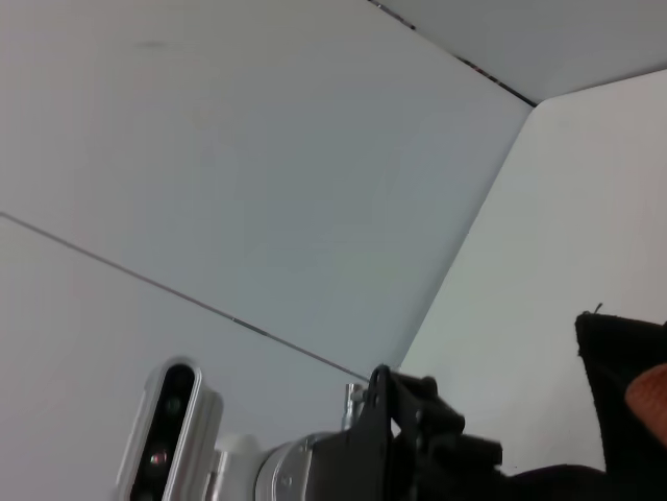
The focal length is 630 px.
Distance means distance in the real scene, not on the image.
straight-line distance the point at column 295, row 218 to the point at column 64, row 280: 26 centimetres.
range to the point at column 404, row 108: 77 centimetres.
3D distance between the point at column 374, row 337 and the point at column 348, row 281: 8 centimetres.
